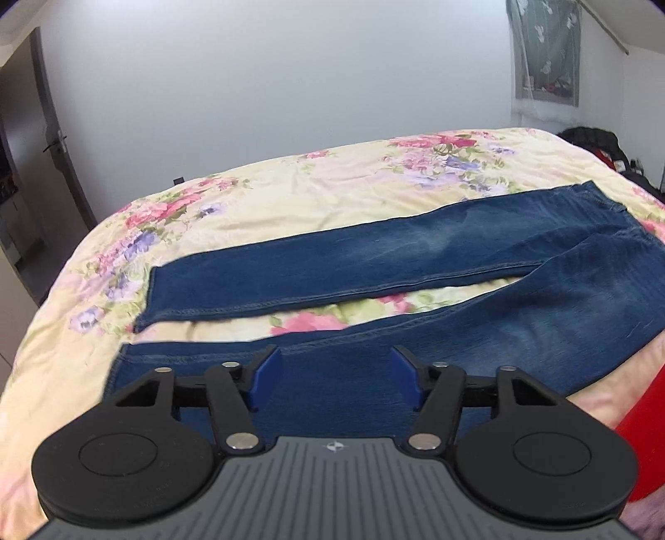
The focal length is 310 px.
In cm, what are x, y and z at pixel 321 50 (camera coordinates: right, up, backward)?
(-8.5, 141.4, -155.3)

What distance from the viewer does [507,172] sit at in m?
0.671

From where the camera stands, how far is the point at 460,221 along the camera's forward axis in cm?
53.7

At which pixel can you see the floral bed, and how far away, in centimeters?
(333, 195), 68.1 centimeters

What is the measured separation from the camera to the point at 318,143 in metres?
1.929

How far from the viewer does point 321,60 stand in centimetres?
159.5

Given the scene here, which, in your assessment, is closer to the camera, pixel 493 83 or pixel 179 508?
pixel 179 508

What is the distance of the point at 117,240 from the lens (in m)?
0.675

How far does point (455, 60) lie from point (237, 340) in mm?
2244

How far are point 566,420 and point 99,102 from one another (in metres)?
2.532

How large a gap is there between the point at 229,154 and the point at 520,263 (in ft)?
6.411

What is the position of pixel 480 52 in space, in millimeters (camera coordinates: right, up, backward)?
(1052, 1623, -1611)

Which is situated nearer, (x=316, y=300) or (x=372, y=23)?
(x=316, y=300)

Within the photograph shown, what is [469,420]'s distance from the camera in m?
0.254

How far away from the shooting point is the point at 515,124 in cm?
200.0

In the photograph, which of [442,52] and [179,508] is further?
[442,52]

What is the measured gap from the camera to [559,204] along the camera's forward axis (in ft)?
1.724

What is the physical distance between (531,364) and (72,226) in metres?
2.642
